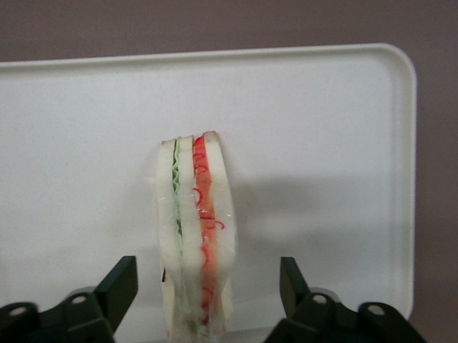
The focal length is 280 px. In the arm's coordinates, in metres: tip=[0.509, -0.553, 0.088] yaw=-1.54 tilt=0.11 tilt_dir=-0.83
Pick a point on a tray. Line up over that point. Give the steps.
Tray: at (313, 123)
Where the gripper would land: (210, 263)
Error right in the picture ≈ 0.093 m
Error up in the picture ≈ 0.089 m
Picture right, in the arm's axes = (cos(yaw), sin(yaw)) = (cos(-1.54), sin(-1.54)) = (0.031, -1.000)
Picture up, in the arm's axes = (-sin(yaw), cos(yaw)) = (1.000, 0.031)
Move = error right × picture right + error up × picture up = 0.093 × (0.031, -1.000) + 0.089 × (1.000, 0.031) = (0.092, -0.090) m
Goal = tip + move = (0.509, -0.553) + (0.092, -0.090) = (0.601, -0.643) m
Distance to move = √(0.092² + (-0.090)²) = 0.129 m
Lined up before the move (within 0.02 m)? 0.129 ≥ 0.02, so no
